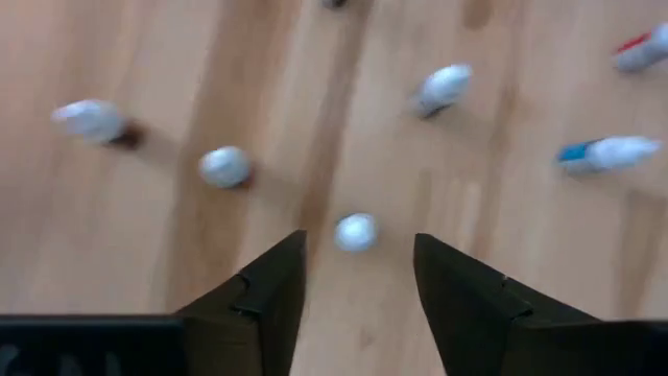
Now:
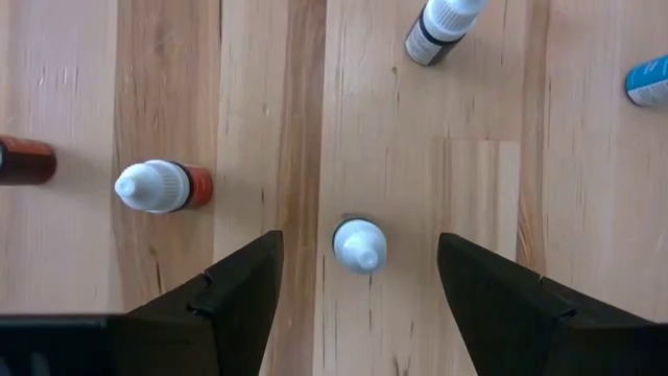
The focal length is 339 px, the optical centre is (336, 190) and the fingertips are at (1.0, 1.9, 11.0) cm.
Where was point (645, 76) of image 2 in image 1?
[571, 154]
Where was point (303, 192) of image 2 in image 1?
[319, 192]
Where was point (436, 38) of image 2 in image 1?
[431, 102]
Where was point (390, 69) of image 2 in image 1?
[397, 116]
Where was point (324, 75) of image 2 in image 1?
[349, 110]
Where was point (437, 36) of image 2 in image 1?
[432, 101]
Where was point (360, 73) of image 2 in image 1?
[375, 115]
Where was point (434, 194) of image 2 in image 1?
[415, 208]
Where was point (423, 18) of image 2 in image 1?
[423, 88]
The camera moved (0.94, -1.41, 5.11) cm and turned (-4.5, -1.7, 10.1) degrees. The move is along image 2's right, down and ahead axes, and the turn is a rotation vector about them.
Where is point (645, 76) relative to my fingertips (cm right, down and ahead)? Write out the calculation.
Match in image 1: (571, 154)
Lens distortion: small
Corrected for the turn = (571, 154) rotated by (4.5, 1.7, -10.1) degrees = (577, 82)
Disparity in x = 577 − 645 = -68 px
Pixels from centre = 577 − 336 = 241 px
Depth = (focal length × move right − pixels from centre × move ahead) / disparity = (339 × 0.94 − 241 × 5.11) / (-68) = (318.66 − 1231.51) / (-68) = -912.85 / (-68) = 13.4 cm
Right of the camera ≈ 12.4 cm
Down from the camera ≈ -4.6 cm
From the fingertips = (right, down, depth) − fingertips = (12.4, -4.6, 13.4) − (1.0, 1.9, 11.0) = (11.4, -6.5, 2.4) cm
If I closed now, would that point be between the fingertips? no
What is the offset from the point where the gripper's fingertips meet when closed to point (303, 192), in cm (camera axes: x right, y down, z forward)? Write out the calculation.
Match in image 1: (319, 192)
Lens distortion: small
Corrected for the turn = (319, 192) rotated by (4.5, 1.7, -10.1) degrees = (327, 168)
Disparity in x = 327 − 303 = 24 px
Pixels from centre = 327 − 336 = -9 px
Depth = (focal length × move right − pixels from centre × move ahead) / disparity = (339 × 0.94 − (-9) × 5.11) / 24 = (318.66 − (-45.99)) / 24 = 364.65 / 24 = 15.2 cm
Right of the camera = (x − centre x) × depth / focal length = (303 − 336) × 15.2 / 339 = -1.5 cm
Down from the camera = (y − centre y) × depth / focal length = (192 − 190) × 15.2 / 339 = 0.1 cm
From the fingertips = (right, down, depth) − fingertips = (-1.5, 0.1, 15.2) − (1.0, 1.9, 11.0) = (-2.5, -1.8, 4.2) cm
If I closed now, would that point be between the fingertips? no
